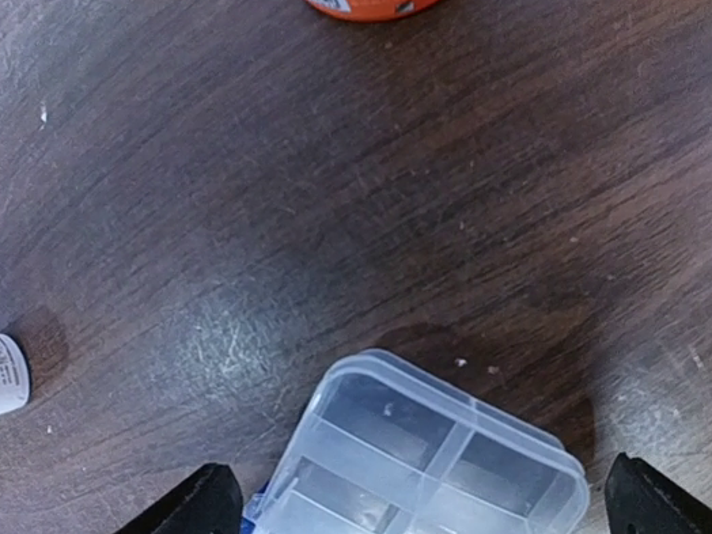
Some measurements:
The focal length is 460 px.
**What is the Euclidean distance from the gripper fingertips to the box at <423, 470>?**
17mm

